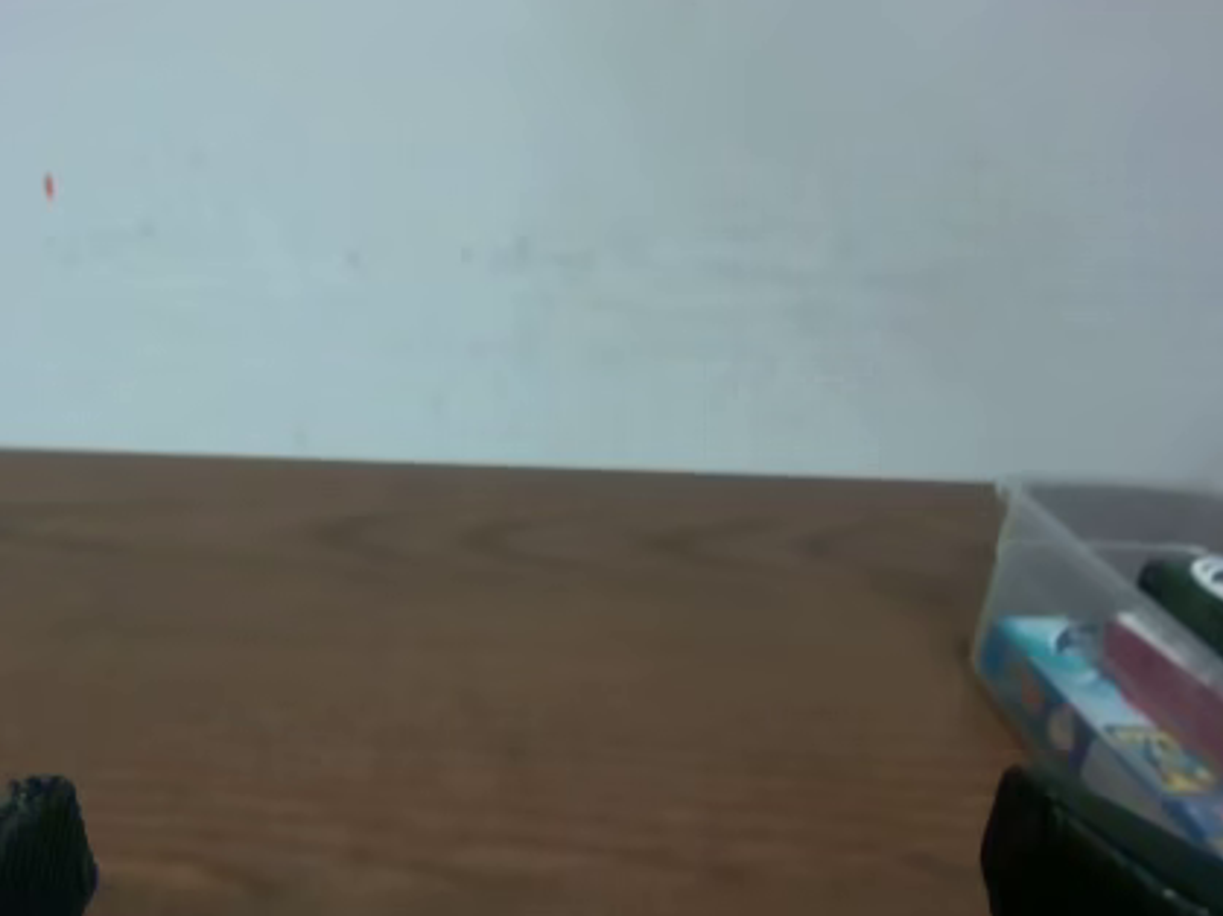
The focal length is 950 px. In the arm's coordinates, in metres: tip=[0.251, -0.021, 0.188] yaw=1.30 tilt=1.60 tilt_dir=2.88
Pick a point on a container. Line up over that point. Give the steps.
Container: at (1166, 730)
Going straight down, the gripper lands: below the image
Error right in the image ≈ 0.245 m
Error up in the image ≈ 0.197 m
Image right, in the arm's axes = (cos(yaw), sin(yaw)) = (cos(1.30), sin(1.30)) = (0.267, 0.964)
Image up, in the arm's axes = (-sin(yaw), cos(yaw)) = (-0.964, 0.267)
Move = error right · image right + error up · image up = 0.245 · (0.267, 0.964) + 0.197 · (-0.964, 0.267) = (-0.124, 0.289) m
Target = tip + move = (0.251, -0.021) + (-0.124, 0.289) = (0.127, 0.268) m
Length of the move = √((-0.124)² + 0.289²) = 0.314 m
Lined up already (within 0.02 m)? 0.314 ≥ 0.02, so no
